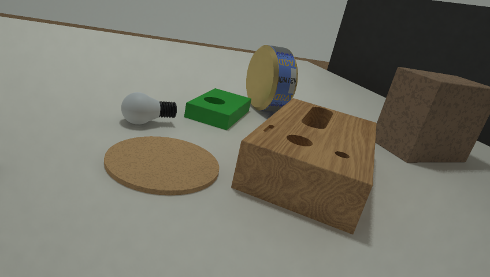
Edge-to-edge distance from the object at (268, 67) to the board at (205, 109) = 1.0 cm
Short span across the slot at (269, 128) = 0.5 cm
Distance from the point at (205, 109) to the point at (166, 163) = 11.4 cm
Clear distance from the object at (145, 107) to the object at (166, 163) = 2.5 cm
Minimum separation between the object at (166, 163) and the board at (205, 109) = 6.4 cm
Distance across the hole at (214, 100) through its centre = 2.6 cm
